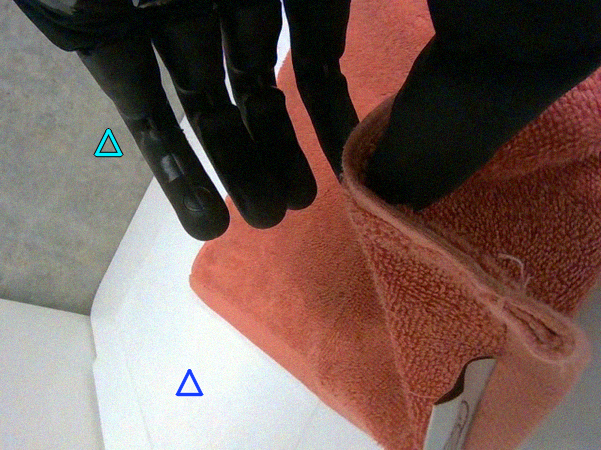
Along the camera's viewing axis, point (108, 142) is 59.2 centimeters out.
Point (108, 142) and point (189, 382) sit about 44.6 centimeters from each other.
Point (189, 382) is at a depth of 31.2 centimeters.
